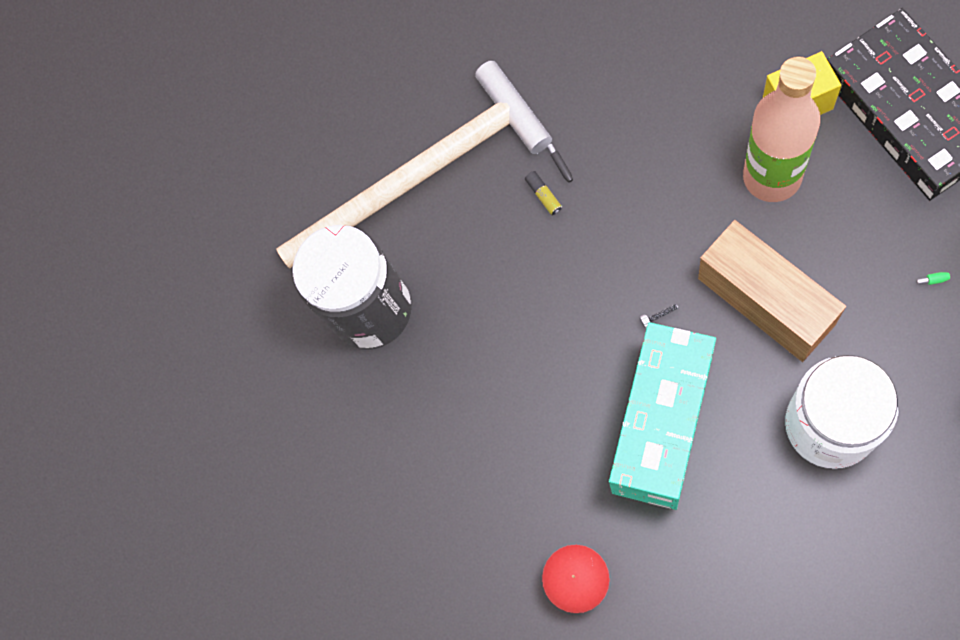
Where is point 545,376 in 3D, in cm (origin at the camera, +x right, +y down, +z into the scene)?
(6.6, 5.7, 123.1)

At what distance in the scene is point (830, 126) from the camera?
125.8 centimetres

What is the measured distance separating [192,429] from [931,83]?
832 millimetres

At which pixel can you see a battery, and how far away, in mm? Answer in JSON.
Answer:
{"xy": [543, 193], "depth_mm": 1268}

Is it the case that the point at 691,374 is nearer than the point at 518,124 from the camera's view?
Yes

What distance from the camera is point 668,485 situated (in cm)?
109.7

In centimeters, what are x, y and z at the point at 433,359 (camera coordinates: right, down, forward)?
(-4.8, 4.1, 125.2)

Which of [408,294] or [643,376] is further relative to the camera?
[408,294]

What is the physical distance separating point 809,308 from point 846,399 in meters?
0.111

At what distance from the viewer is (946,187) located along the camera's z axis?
121.3cm

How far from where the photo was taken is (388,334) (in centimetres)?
123.3

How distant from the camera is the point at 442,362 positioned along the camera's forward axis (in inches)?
49.19

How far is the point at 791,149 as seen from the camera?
1.115m

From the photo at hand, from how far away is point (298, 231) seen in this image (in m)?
1.310

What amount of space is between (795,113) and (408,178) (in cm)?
41.3

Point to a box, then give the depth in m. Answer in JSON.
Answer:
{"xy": [662, 415], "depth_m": 1.114}

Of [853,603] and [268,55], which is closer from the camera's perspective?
[853,603]

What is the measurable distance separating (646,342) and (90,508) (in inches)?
23.65

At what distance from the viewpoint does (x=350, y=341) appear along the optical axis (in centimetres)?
123.6
